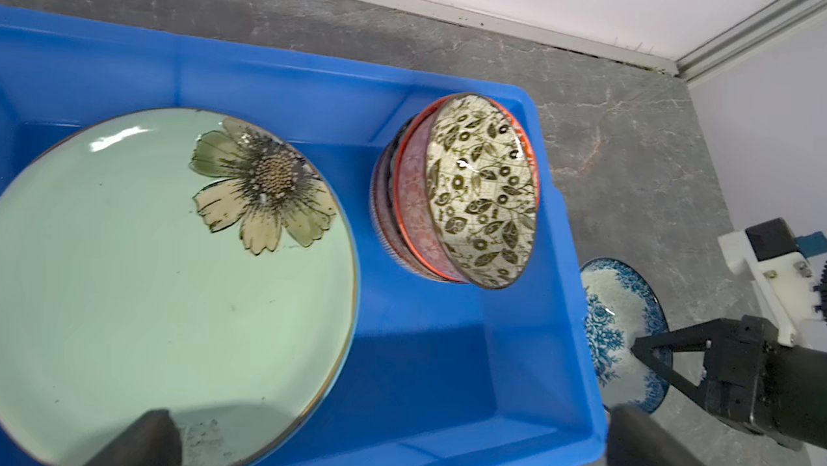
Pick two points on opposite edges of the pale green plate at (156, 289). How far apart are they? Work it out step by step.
Real size: about 19.4 cm
Edges: (11, 183), (291, 426)
Size in pixels = sqrt((291 - 11)^2 + (426 - 183)^2) = 371 px
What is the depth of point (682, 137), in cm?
60.2
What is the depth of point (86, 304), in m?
0.236
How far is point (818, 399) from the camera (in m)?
0.272
